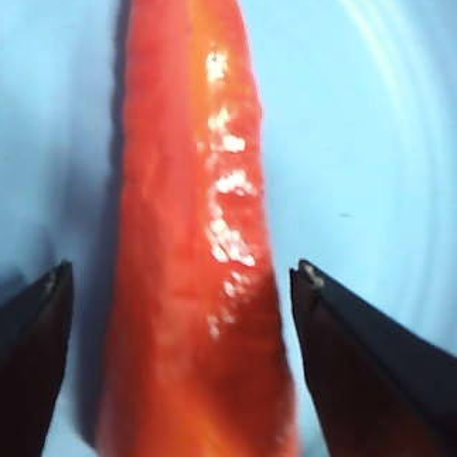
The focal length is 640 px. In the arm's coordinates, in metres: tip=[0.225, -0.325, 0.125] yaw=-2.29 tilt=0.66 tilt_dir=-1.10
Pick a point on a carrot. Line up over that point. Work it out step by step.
Carrot: at (195, 169)
Going straight down, the gripper lands at: (184, 283)
Error right in the image ≈ -0.002 m
Error up in the image ≈ 0.021 m
Image right, in the arm's axes = (cos(yaw), sin(yaw)) = (cos(-2.29), sin(-2.29)) = (-0.659, -0.752)
Image up, in the arm's axes = (-sin(yaw), cos(yaw)) = (0.752, -0.659)
Move = error right × image right + error up × image up = -0.002 × (-0.659, -0.752) + 0.021 × (0.752, -0.659) = (0.017, -0.012) m
New position = tip + move = (0.225, -0.325) + (0.017, -0.012) = (0.242, -0.337) m
Length of the move = √(0.017² + (-0.012)²) = 0.021 m
Lined up to begin with (within 0.02 m)? 0.021 ≥ 0.02, so no
